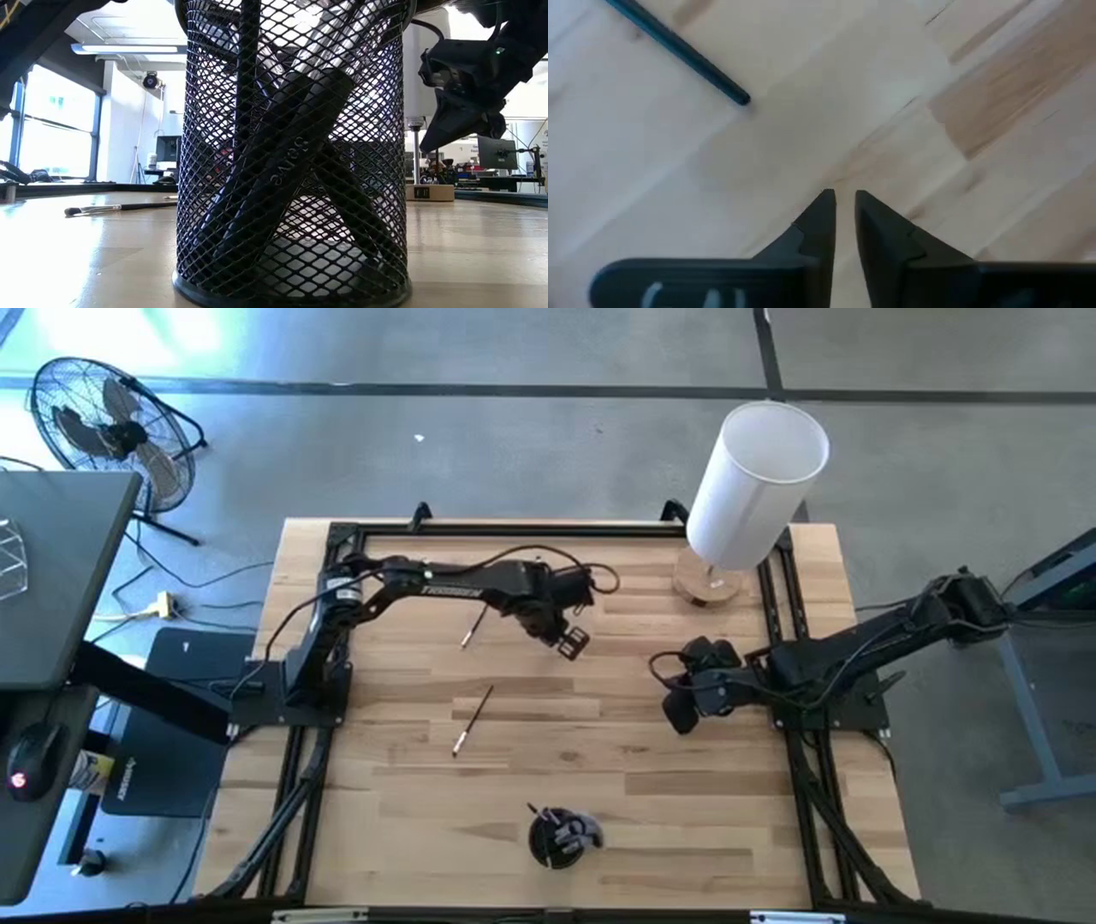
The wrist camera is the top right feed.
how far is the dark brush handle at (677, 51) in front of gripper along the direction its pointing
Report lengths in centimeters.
2.6
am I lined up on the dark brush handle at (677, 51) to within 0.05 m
no
